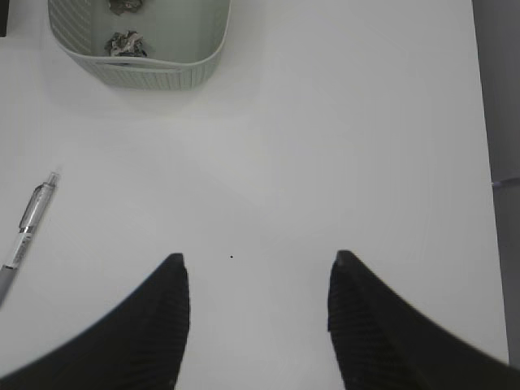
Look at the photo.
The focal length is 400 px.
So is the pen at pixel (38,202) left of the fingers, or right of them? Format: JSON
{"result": "left"}
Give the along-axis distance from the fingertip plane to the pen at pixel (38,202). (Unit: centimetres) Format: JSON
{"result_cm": 25.8}
